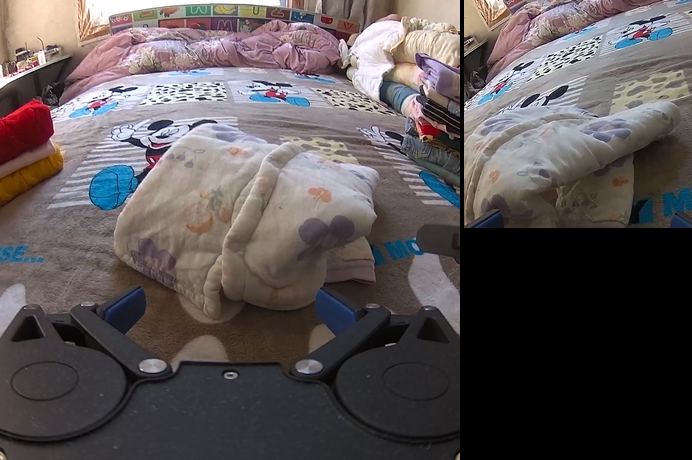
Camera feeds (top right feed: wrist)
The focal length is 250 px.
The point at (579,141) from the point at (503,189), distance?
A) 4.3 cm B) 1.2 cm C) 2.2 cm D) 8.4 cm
D) 8.4 cm
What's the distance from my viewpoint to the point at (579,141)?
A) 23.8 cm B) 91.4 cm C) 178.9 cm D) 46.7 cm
A) 23.8 cm
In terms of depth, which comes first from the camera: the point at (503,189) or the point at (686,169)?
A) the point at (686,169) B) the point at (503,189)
B) the point at (503,189)
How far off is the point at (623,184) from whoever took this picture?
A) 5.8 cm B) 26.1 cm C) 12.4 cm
B) 26.1 cm
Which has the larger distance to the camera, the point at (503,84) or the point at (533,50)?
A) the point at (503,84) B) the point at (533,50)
B) the point at (533,50)
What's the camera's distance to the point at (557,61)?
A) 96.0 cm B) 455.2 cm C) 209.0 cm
A) 96.0 cm
